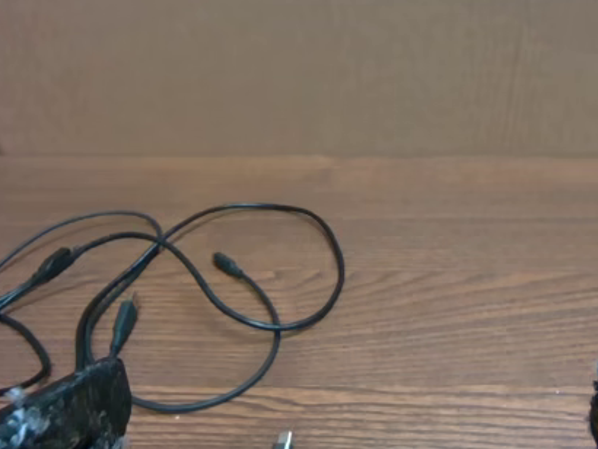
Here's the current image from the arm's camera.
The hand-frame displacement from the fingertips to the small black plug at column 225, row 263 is 0.120 m left, 0.137 m down and 0.273 m forward.
